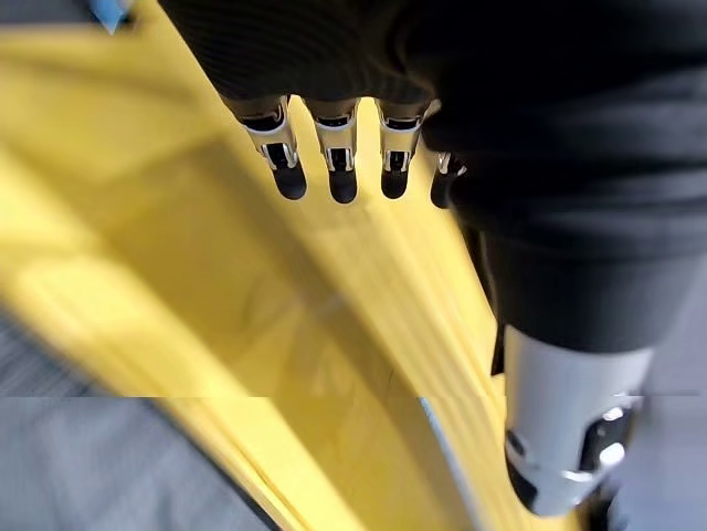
(1) How far does the camera sit from point (352, 64)? Roughly is fine. Tell me briefly.
Solution: 76 millimetres from the camera.
(2) What depth would a depth sensor at the camera report for point (509, 298)? Roughly is fine. Tell me briefly.
Solution: It's 68 millimetres away.
(3) Point (569, 263) — depth? Roughly is fine. Tell me briefly.
Solution: The camera is 56 millimetres from point (569, 263).
(4) What's the depth to point (462, 197)? Roughly is fine. Tell me briefly.
Solution: About 66 millimetres from the camera.
(5) Range to point (254, 136)? Roughly is fine. Tell me briefly.
Solution: I'd say 147 millimetres.
(6) Give the depth of point (527, 423) relative to the camera. Roughly is fine. Tell me briefly.
Solution: I'd estimate 78 millimetres.
(7) How far from the camera would you say point (566, 326) is? Roughly is fine. Tell me briefly.
Solution: 62 millimetres, roughly.
